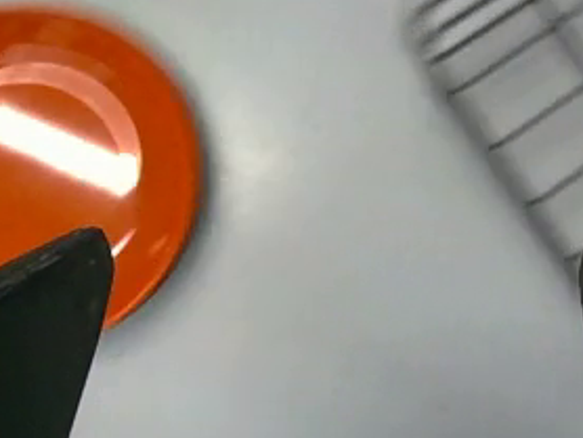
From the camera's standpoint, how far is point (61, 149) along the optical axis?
1.249ft

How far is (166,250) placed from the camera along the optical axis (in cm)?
36.9

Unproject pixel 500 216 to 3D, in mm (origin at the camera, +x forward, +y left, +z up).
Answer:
(375, -96, 1)

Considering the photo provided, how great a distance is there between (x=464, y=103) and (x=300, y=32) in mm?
84

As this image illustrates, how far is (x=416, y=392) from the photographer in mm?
373

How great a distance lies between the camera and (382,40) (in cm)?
38.1

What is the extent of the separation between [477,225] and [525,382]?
0.074 meters

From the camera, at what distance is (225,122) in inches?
15.08

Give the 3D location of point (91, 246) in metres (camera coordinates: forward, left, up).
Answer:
(0.150, 0.035, -0.005)

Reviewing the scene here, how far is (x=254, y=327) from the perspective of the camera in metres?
0.378

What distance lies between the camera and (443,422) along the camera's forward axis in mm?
371

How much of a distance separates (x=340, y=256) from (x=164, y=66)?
0.120m

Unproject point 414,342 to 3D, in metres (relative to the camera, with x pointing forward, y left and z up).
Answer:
(0.374, -0.056, -0.055)

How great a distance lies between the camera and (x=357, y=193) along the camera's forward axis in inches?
14.91

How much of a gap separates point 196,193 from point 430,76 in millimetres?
121

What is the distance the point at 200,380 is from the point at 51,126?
13.2 centimetres

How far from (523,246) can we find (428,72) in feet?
0.302

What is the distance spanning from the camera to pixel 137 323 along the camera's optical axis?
0.380 m
